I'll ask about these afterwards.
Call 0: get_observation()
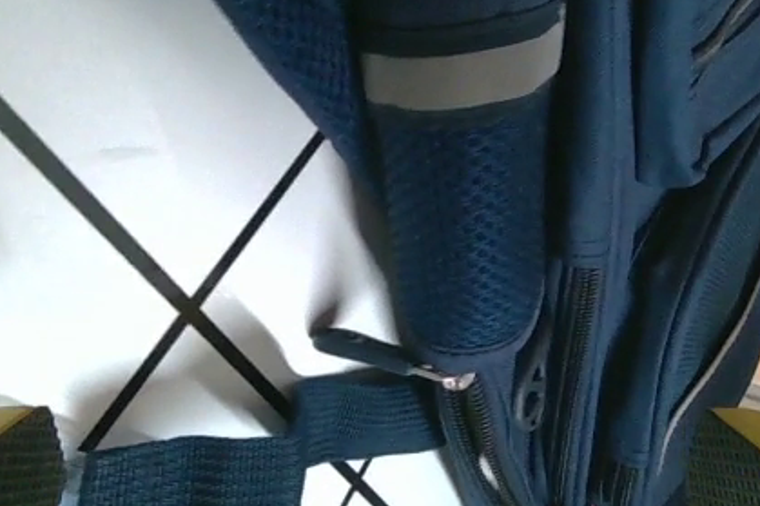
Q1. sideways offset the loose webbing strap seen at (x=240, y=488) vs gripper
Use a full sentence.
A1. The side-to-side move that centers the gripper on the loose webbing strap seen at (x=240, y=488) is 27 millimeters left.

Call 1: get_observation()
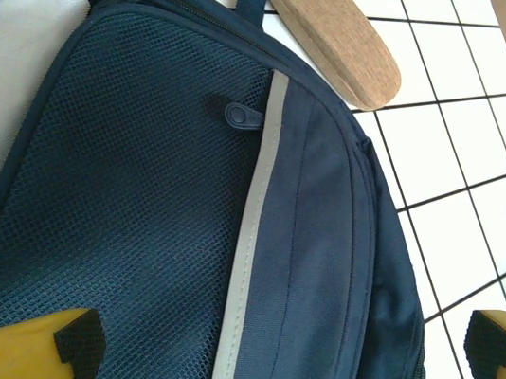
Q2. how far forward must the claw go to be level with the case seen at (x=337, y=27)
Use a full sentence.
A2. Measured along the approach axis, the fingertips are short of the case seen at (x=337, y=27) by 286 millimeters.

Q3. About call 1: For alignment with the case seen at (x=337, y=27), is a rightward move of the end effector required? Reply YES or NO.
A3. YES.

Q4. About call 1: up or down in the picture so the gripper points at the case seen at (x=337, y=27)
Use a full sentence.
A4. In image space, the end effector points at the case seen at (x=337, y=27) after moving up.

